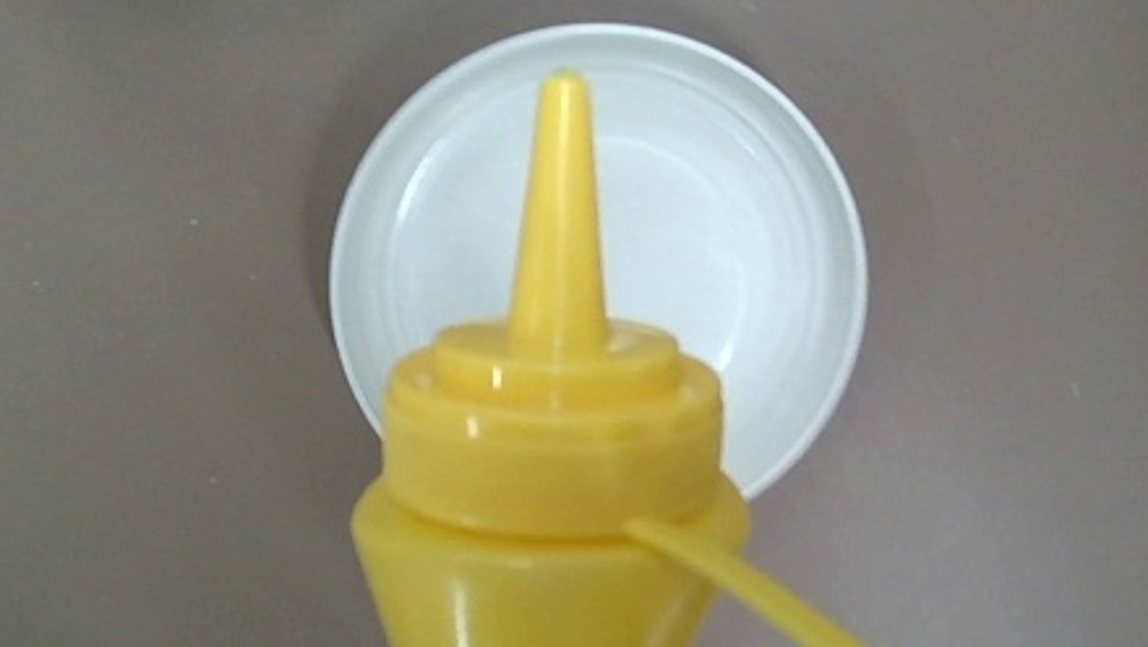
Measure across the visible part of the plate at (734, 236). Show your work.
True span ~ 18.9 cm
Opposite edges: (346, 199), (865, 291)
Apparent span = sqrt((865 - 346)**2 + (291 - 199)**2) = 527 px
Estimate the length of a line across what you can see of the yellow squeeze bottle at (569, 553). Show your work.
True span ~ 3.8 cm
Opposite edges: (381, 476), (705, 609)
Apparent span = sqrt((705 - 381)**2 + (609 - 476)**2) = 350 px
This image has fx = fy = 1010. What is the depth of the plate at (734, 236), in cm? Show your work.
Distance = focal length * true span / apparent span = 1010 * 18.9 / 527 = 36.2 cm
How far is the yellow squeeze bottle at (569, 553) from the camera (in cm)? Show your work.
Distance = focal length * true span / apparent span = 1010 * 3.8 / 350 = 11.0 cm
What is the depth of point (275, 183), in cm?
36.8
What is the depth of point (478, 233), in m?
0.374
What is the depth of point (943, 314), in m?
0.415
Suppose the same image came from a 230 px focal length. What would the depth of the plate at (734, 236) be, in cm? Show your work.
Distance = focal length * true span / apparent span = 230 * 18.9 / 527 = 8.2 cm
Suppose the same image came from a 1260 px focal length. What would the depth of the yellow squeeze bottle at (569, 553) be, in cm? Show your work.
Distance = focal length * true span / apparent span = 1260 * 3.8 / 350 = 13.7 cm
